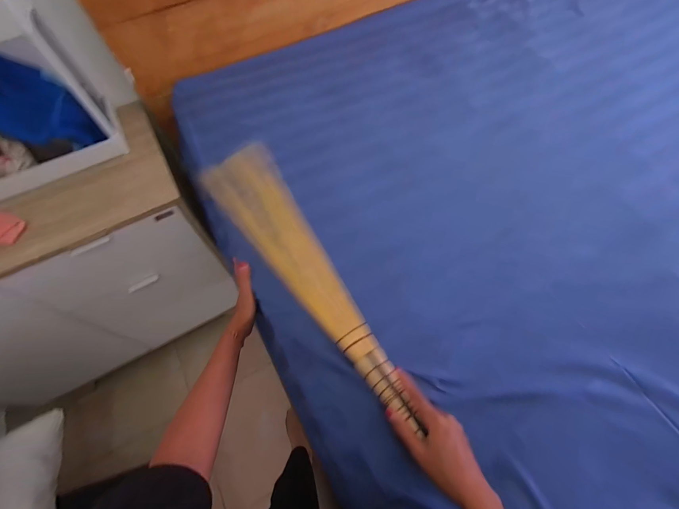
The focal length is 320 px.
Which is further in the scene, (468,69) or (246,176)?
(468,69)

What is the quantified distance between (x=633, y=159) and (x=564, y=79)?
267 mm

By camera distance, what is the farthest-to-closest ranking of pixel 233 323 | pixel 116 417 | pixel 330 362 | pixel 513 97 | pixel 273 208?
1. pixel 116 417
2. pixel 513 97
3. pixel 273 208
4. pixel 233 323
5. pixel 330 362

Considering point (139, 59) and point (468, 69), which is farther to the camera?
point (468, 69)

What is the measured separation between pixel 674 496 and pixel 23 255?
3.815 feet

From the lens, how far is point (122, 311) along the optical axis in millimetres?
1050

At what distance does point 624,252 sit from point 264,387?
1.173m

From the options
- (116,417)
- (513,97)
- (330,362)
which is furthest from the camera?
(116,417)

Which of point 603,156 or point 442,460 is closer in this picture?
point 442,460

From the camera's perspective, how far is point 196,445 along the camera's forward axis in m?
0.415

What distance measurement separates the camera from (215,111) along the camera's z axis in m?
0.732

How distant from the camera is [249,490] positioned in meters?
1.133

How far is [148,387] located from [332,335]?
3.794ft

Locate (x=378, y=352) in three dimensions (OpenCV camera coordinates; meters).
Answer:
(0.060, 0.150, 0.483)

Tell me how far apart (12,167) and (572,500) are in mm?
1148

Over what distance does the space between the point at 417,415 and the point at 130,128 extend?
2.896 feet

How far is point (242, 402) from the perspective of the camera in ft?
3.965

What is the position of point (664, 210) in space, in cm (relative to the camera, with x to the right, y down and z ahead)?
(64.8, -8.7, 63.0)

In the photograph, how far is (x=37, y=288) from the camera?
779 millimetres

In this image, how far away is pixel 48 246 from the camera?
673 millimetres

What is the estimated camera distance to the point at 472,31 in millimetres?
879

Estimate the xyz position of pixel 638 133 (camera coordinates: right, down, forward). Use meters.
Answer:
(0.676, -0.274, 0.714)

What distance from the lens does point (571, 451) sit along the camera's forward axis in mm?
447
